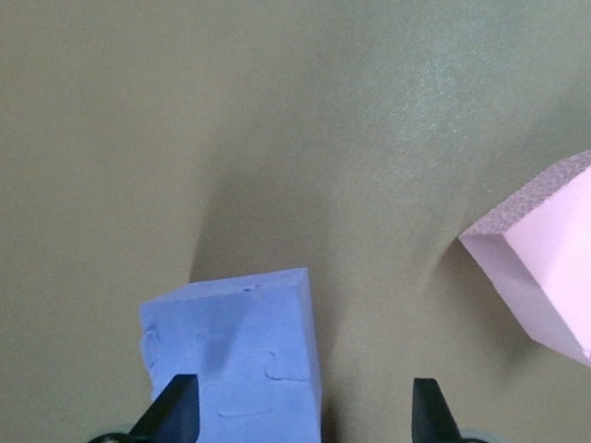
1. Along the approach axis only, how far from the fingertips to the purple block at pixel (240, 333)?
0.010m
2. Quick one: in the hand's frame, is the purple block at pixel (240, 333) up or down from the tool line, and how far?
0.025m up
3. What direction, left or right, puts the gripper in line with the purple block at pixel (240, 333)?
left
